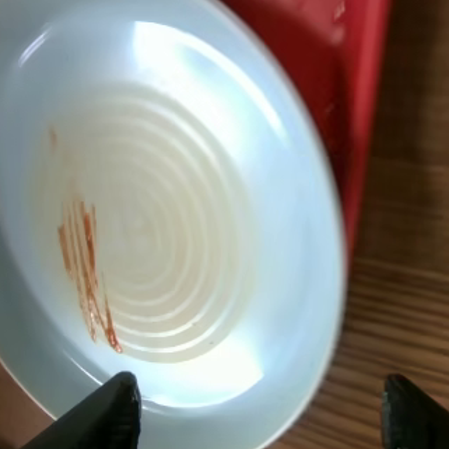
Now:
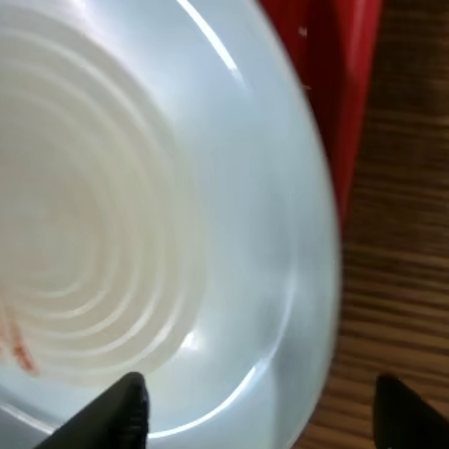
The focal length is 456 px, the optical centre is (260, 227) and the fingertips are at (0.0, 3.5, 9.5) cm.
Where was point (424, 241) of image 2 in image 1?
[421, 259]
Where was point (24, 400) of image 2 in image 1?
[105, 371]
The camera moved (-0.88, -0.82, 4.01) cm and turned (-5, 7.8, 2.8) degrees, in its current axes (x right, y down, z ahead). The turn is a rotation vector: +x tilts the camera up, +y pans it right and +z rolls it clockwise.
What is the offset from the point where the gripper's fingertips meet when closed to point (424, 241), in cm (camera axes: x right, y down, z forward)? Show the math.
Match in image 1: (421, 259)
Lens distortion: small
Corrected for the turn = (421, 259) rotated by (5, -7.8, -2.8) degrees = (354, 213)
Shift in x = 354 - 424 = -70 px
Pixels from centre = 354 - 260 = 94 px
Depth = (focal length * move right - pixels from centre * move ahead) / shift = (456 * (-0.88) - 94 * 4.01) / (-70) = (-401.28 - 376.94) / (-70) = -778.22 / (-70) = 11.1 cm
Right of the camera = (x - centre x) * depth / focal length = (424 - 260) * 11.1 / 456 = 4.0 cm
Down from the camera = (y - centre y) * depth / focal length = (241 - 227) * 11.1 / 456 = 0.3 cm
Offset = (right, down, depth) - fingertips = (4.0, 0.3, 11.1) - (0.0, 3.5, 9.5) = (4.0, -3.2, 1.6) cm
Between the fingers? no
